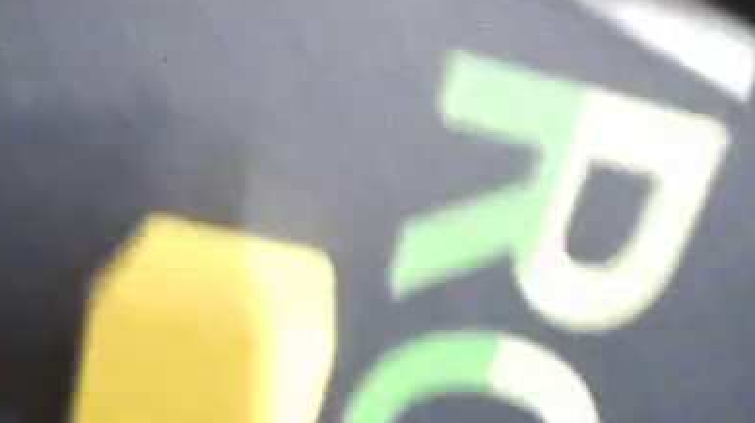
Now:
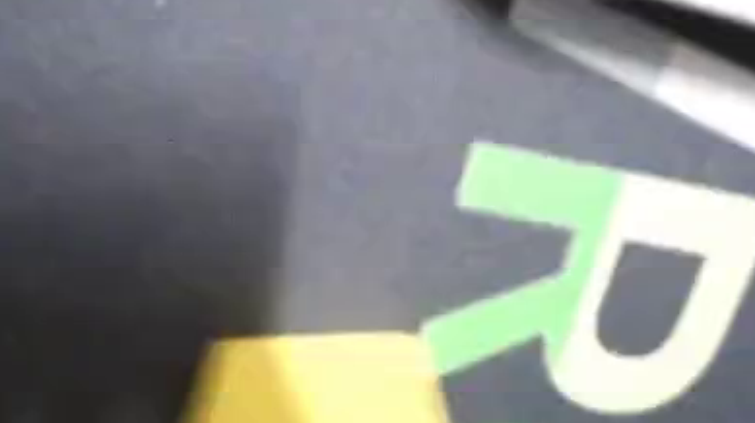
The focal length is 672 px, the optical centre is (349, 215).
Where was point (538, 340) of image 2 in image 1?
[507, 250]
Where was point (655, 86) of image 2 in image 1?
[618, 9]
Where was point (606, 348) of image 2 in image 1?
[571, 261]
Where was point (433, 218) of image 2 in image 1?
[411, 123]
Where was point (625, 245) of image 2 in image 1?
[589, 161]
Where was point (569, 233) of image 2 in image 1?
[534, 147]
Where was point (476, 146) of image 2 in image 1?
[452, 56]
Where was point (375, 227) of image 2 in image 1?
[360, 133]
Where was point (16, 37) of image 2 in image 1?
out of view
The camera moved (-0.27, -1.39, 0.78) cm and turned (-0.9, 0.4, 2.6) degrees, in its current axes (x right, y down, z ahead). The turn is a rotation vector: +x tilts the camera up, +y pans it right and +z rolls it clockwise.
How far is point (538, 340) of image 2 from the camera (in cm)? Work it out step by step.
Match in image 1: (507, 250)
Lens distortion: small
Corrected for the turn = (507, 250) rotated by (0.9, -0.4, -2.6) degrees = (503, 232)
Parallax in y = 232 - 340 = -108 px
Pixels from centre = 232 - 215 = 17 px
Depth = (focal length × move down - pixels from centre × move ahead) / parallax = (672 × (-1.39) - 17 × 0.78) / (-108) = (-934.08 - 13.26) / (-108) = -947.34 / (-108) = 8.8 cm
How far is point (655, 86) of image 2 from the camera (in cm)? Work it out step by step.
Match in image 1: (618, 9)
Lens distortion: small
Corrected for the turn = (618, 9) rotated by (0.9, -0.4, -2.6) degrees = (604, -14)
Parallax in y = -14 - 86 = -100 px
Pixels from centre = -14 - 215 = -229 px
Depth = (focal length × move down - pixels from centre × move ahead) / parallax = (672 × (-1.39) - (-229) × 0.78) / (-100) = (-934.08 - (-178.62)) / (-100) = -755.46 / (-100) = 7.6 cm
